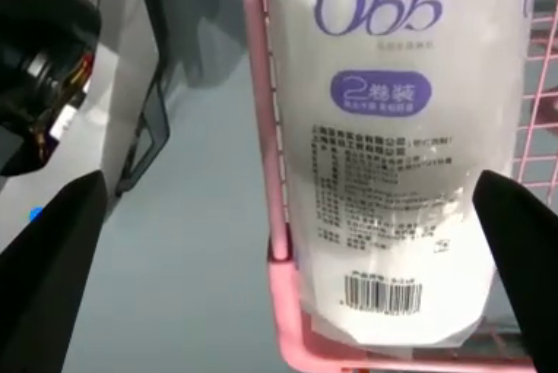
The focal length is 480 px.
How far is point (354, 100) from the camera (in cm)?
12.3
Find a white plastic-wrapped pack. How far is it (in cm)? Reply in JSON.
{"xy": [433, 136], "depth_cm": 12.4}
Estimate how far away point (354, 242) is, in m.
0.15
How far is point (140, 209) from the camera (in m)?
1.02
